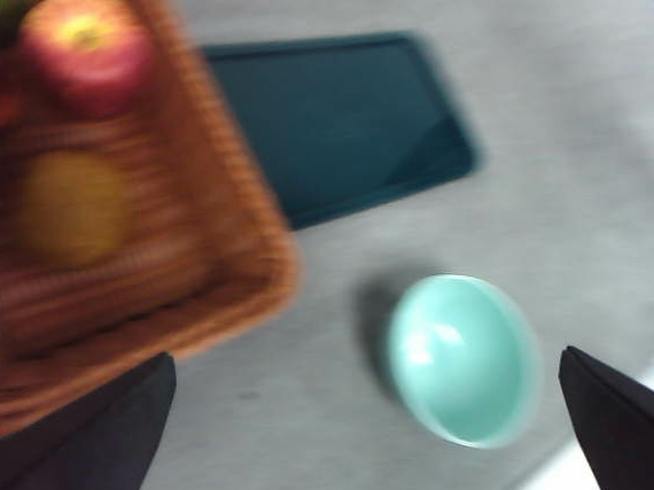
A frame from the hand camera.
Please identify whether the basket at pixel [207, 266] or the green fruit at pixel [10, 2] is closer to the gripper's fingertips. Answer: The basket
In the image, to move the red apple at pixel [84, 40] to the basket at pixel [207, 266], is the direction down or up? Answer: Down
Which horizontal direction does the basket at pixel [207, 266] take toward the red apple in this image, right or left? Answer: Left
Does pushing the gripper 20 in ahead make its fingertips overshoot the red apple? True or false? Answer: True
